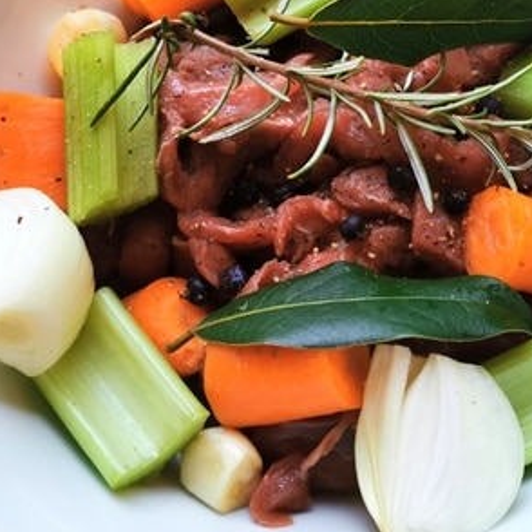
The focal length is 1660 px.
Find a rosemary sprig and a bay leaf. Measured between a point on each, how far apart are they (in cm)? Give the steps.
Rosemary sprig: at (370, 107), depth: about 42.4 cm
Bay leaf: at (368, 310), depth: about 39.8 cm
Gap across the image: about 5.0 cm
Depth gap = 42.4 - 39.8 = 2.6 cm
Distance = sqrt(gap across the image^2 + depth gap^2) = sqrt(5.0^2 + 2.6^2) = 5.6 cm
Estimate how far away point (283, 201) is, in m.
0.437
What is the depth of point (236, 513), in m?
0.417
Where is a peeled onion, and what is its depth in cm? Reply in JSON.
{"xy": [435, 449], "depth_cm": 39.7}
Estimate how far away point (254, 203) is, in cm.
44.0
